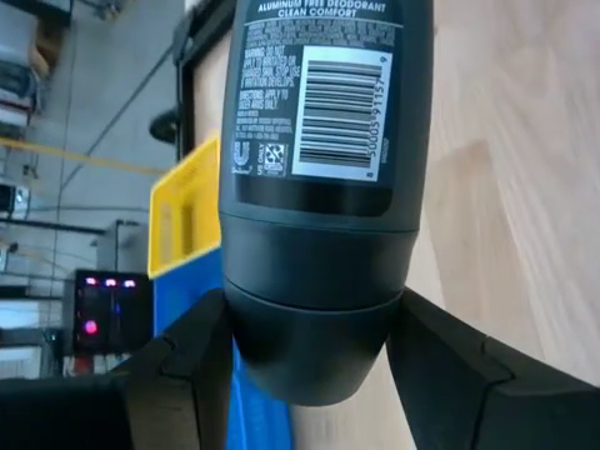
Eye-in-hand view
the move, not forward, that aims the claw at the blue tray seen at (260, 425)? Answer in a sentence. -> Shift 2.0 cm left and 18.8 cm down.
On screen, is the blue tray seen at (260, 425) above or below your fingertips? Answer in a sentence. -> The blue tray seen at (260, 425) appears below the fingertips in the image.
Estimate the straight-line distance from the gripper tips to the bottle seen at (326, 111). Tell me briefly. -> Roughly 5.4 cm.
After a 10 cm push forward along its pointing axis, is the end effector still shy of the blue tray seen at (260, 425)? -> Yes
